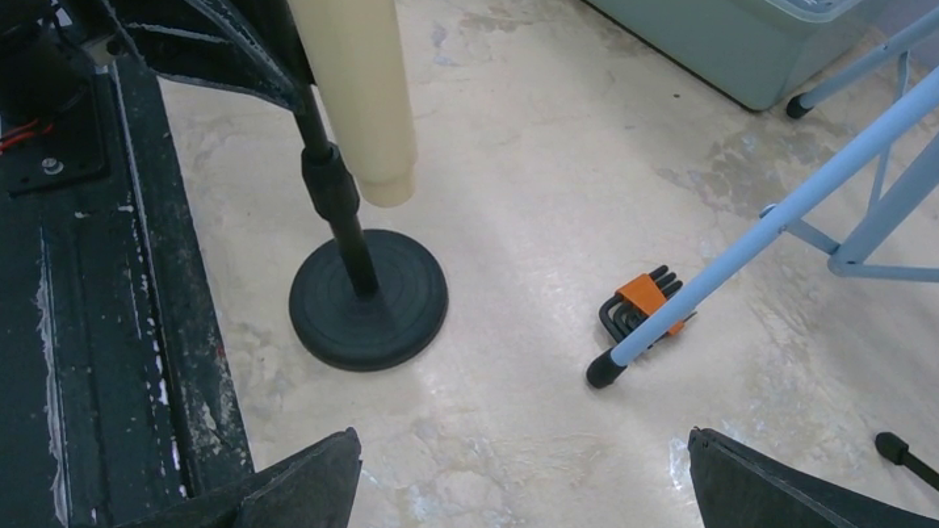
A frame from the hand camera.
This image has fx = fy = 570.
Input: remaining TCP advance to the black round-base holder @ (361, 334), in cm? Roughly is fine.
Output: The black round-base holder @ (361, 334) is 19 centimetres ahead.
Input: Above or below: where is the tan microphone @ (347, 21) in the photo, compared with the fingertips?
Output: The tan microphone @ (347, 21) appears above the fingertips in the photo.
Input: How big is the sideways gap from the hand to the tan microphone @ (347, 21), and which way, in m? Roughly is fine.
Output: Probably 0.06 metres left.
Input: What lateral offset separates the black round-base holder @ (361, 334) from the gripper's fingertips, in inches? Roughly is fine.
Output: Should be 4 inches left.
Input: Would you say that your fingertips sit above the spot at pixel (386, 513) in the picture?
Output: Yes.
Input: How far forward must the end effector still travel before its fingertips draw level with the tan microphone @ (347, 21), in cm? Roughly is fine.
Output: Approximately 12 centimetres.
